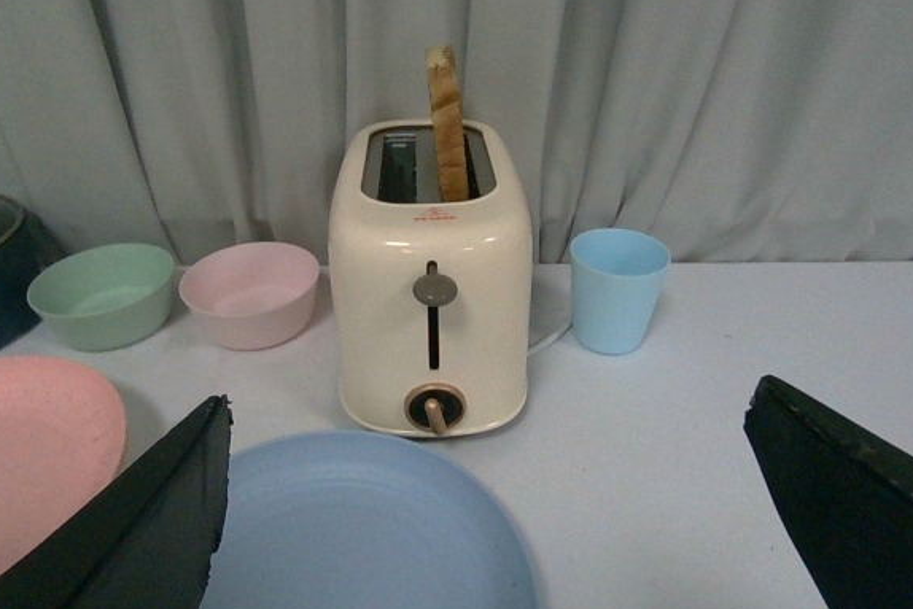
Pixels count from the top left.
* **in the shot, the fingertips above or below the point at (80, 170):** Below.
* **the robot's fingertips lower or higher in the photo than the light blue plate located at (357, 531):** Higher.
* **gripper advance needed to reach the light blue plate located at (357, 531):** 166 millimeters.
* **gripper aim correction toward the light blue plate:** Left: 42 millimeters, then down: 258 millimeters.
